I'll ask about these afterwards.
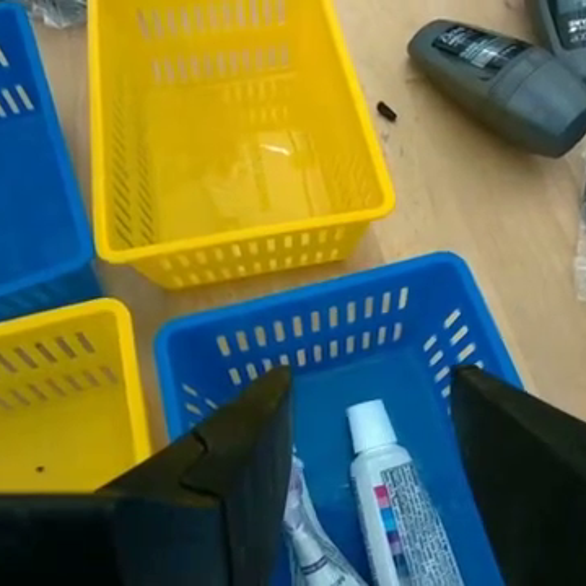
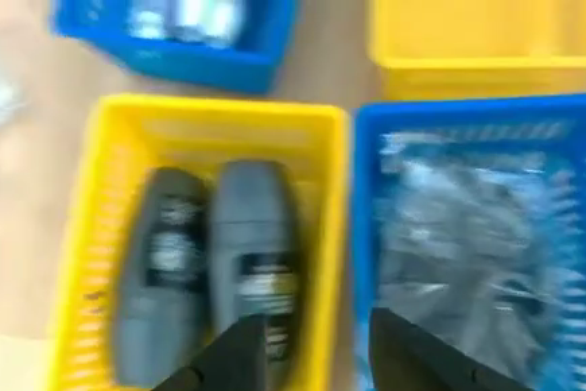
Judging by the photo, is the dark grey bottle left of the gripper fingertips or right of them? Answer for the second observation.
Left
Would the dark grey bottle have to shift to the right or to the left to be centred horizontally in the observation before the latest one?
Left
